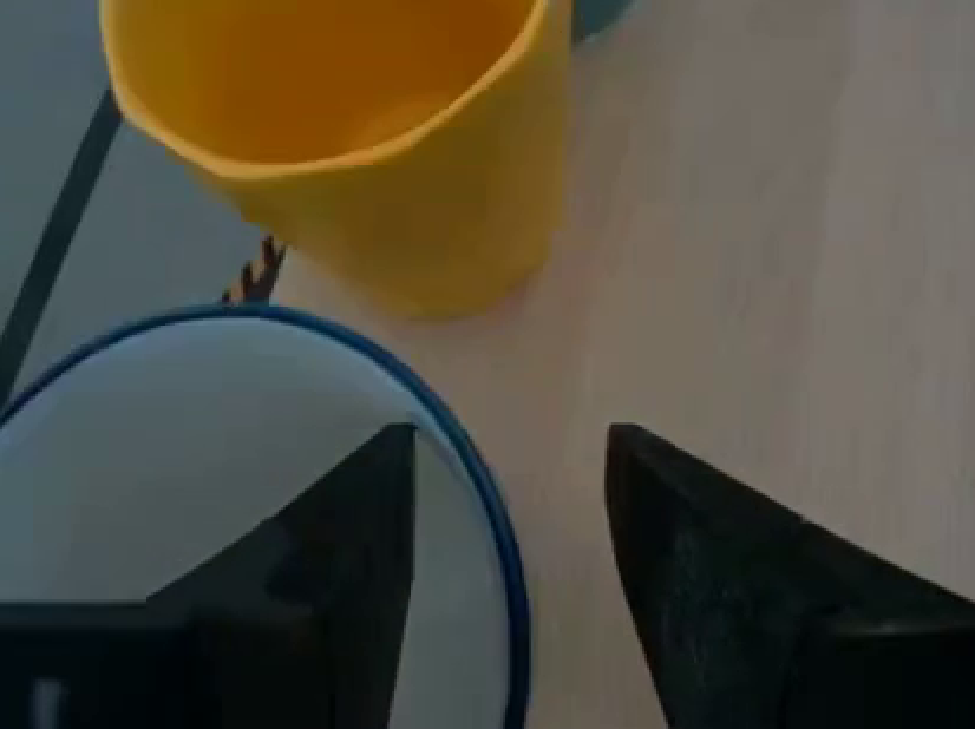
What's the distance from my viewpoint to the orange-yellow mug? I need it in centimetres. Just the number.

18.6

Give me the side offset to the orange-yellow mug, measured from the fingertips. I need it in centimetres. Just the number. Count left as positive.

3.9

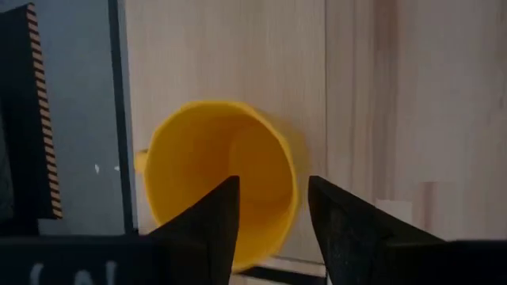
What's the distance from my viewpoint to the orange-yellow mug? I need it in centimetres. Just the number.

22.1

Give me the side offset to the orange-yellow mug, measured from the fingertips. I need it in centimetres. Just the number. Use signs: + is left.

2.0

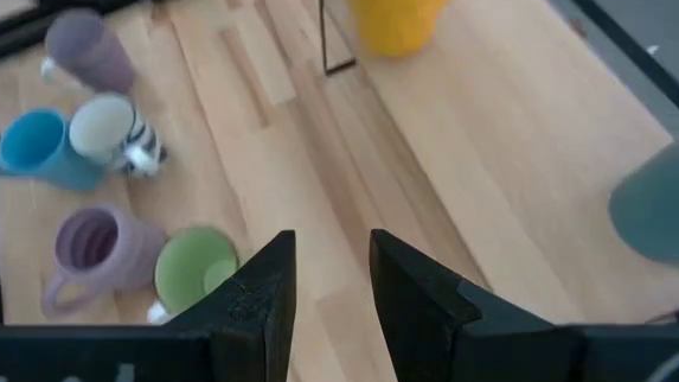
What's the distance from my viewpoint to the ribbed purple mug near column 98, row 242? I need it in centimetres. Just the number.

46.4

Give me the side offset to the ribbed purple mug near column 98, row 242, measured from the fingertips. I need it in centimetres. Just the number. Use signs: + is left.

25.5

